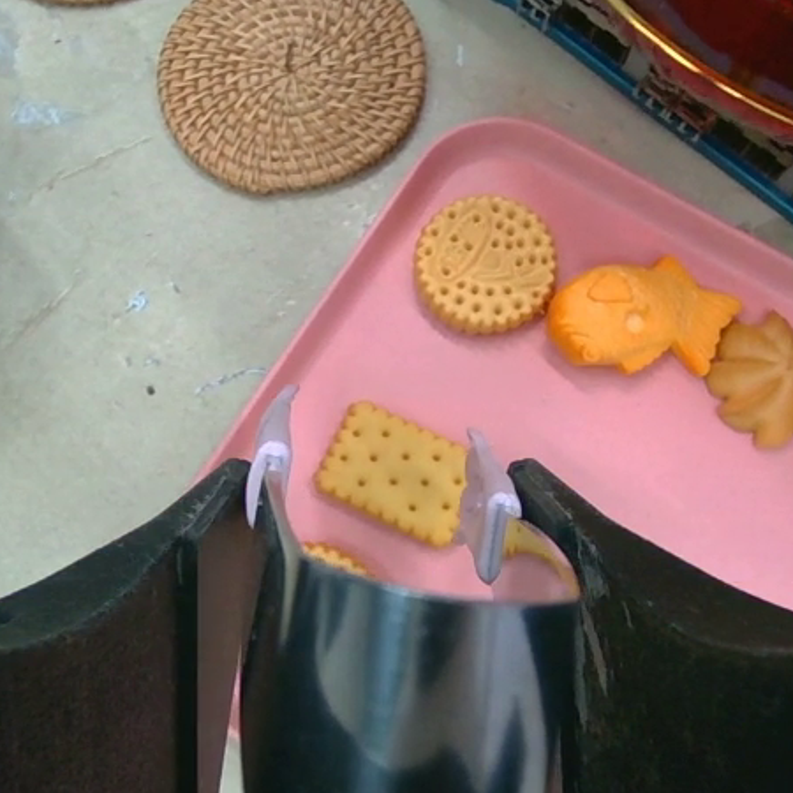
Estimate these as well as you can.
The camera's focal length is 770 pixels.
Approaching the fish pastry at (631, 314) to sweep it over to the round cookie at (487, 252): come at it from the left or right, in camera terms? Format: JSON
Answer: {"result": "right"}
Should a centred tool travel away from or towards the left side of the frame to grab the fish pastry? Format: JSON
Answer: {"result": "away from"}
